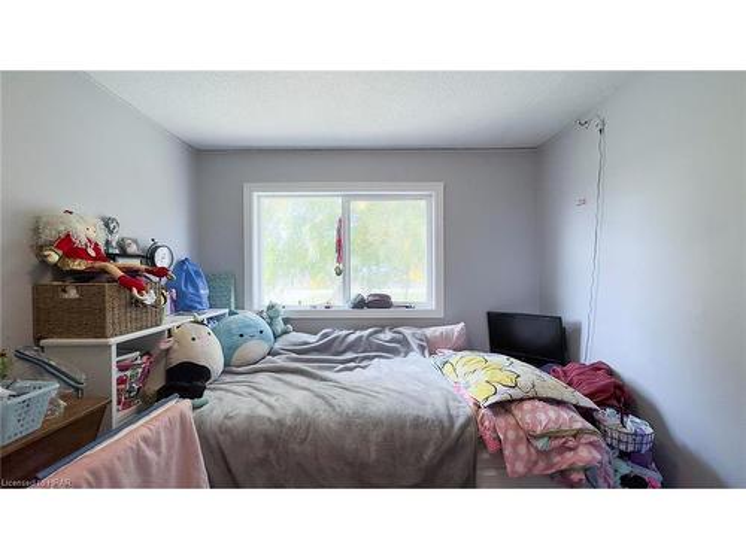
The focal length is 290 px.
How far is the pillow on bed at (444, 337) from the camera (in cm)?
232.6
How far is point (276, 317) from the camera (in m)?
2.301
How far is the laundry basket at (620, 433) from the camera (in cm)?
133.5
